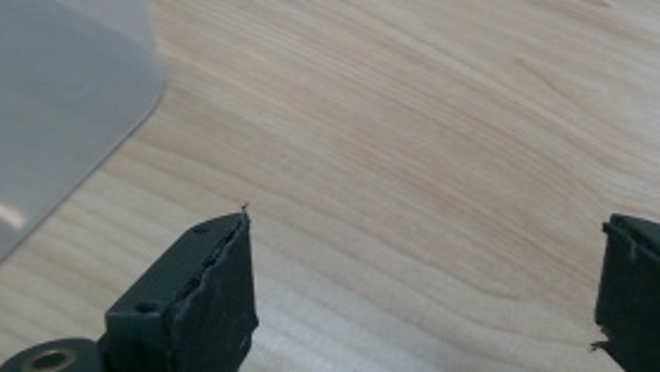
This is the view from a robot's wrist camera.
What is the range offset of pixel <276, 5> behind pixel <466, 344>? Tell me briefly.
The additional distance from the camera to pixel <276, 5>, beyond pixel <466, 344>, is 3.0 inches.
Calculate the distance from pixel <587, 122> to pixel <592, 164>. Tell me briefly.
Between pixel <587, 122> and pixel <592, 164>, the distance is 0.8 inches.
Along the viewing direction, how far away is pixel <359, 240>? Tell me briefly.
Pixel <359, 240> sits 5.9 inches from the camera.
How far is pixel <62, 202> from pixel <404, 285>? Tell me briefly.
Pixel <404, 285> lies at a distance from pixel <62, 202> of about 4.0 inches.
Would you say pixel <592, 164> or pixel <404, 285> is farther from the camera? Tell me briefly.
For pixel <592, 164> versus pixel <404, 285>, the deeper object is pixel <592, 164>.
